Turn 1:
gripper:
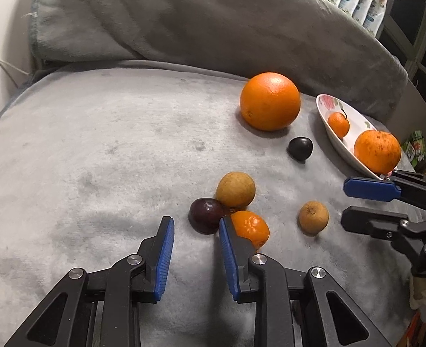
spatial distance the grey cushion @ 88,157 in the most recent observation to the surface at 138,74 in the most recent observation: 0.16 m
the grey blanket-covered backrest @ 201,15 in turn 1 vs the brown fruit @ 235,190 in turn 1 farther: The grey blanket-covered backrest
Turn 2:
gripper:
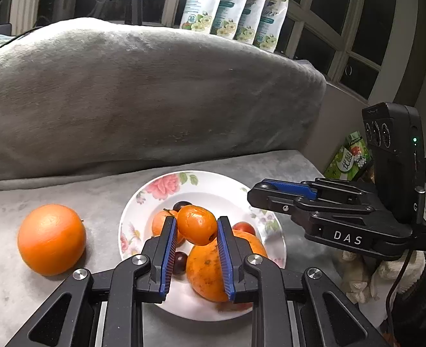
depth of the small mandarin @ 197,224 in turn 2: 0.11 m
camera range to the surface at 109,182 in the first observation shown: 0.13 m
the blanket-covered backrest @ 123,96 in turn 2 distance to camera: 0.19 m
